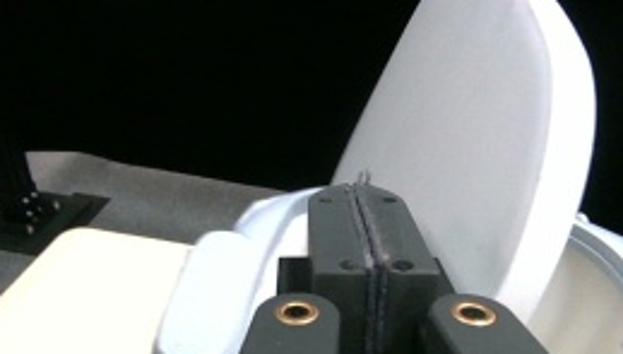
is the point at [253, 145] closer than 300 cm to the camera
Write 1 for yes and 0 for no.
1
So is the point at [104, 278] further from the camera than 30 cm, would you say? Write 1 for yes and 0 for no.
1
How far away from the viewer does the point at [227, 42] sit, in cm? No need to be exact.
131 cm
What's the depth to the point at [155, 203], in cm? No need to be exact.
174 cm
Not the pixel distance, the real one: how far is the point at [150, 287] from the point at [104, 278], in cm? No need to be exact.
5 cm
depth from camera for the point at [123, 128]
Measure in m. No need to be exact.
1.54 m
